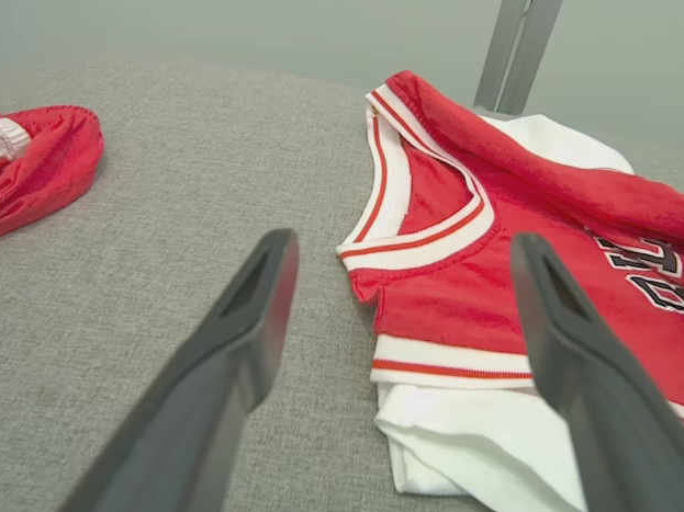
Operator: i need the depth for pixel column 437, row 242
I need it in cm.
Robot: 26.8 centimeters
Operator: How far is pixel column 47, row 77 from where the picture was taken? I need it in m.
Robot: 0.407 meters
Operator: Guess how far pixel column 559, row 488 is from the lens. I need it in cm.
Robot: 18.1 centimeters
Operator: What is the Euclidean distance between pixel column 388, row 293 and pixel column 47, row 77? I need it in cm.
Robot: 34.2 centimeters
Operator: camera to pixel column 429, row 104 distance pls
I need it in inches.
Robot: 13.2 inches
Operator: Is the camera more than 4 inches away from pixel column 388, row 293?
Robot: yes
